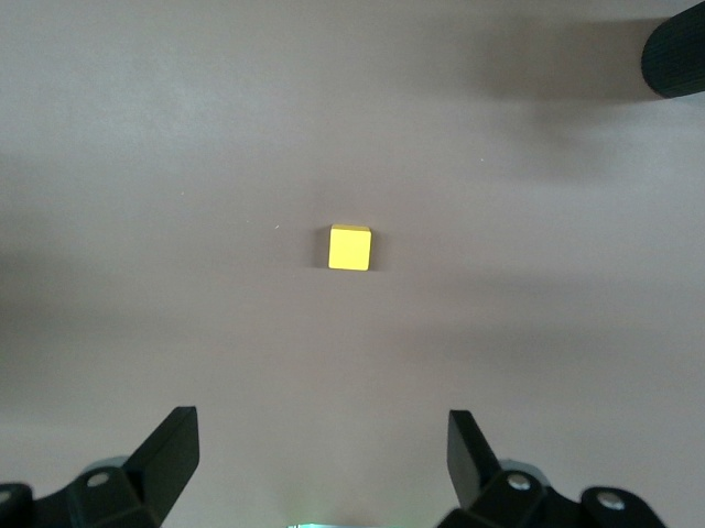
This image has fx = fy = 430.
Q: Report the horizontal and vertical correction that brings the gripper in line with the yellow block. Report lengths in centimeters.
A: 0.9 centimetres to the right, 4.7 centimetres up
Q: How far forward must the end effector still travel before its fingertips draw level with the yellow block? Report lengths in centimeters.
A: Roughly 37.9 centimetres
